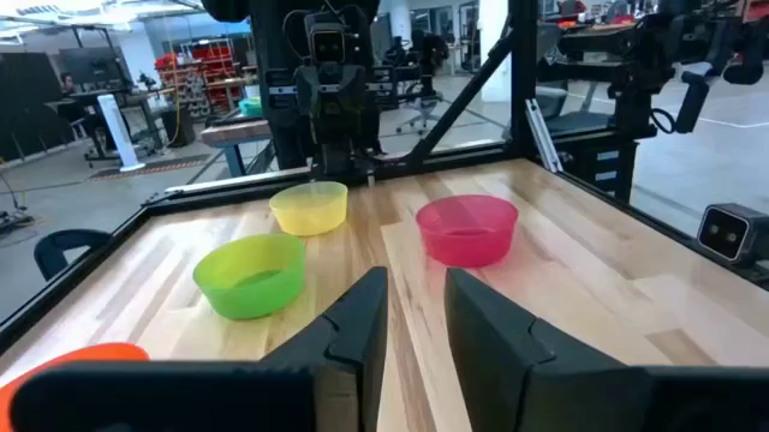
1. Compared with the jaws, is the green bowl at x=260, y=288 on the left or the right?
Left
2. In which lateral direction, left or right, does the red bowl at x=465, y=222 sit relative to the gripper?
Right
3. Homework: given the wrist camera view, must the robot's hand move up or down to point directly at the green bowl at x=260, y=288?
Down
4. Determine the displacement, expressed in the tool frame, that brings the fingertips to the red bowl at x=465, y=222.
Right by 93 mm, down by 125 mm and forward by 389 mm
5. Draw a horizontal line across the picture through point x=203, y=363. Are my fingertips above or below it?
Above
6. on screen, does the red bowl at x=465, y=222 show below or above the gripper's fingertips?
Above
